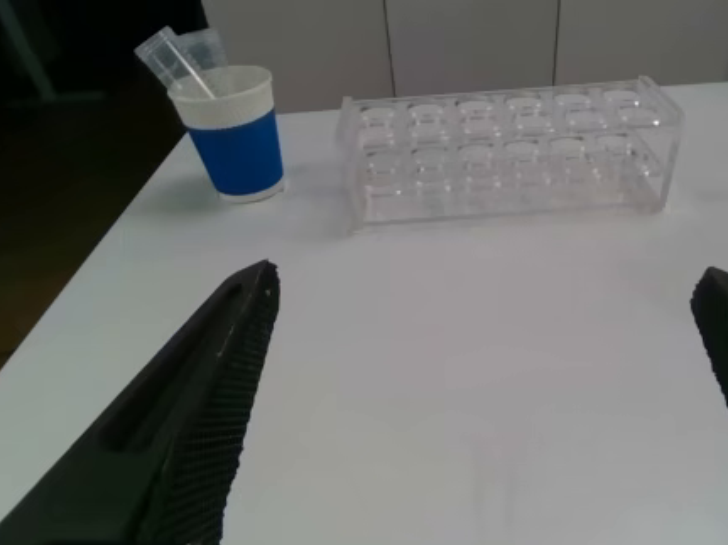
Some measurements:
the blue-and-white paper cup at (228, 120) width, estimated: 6 cm
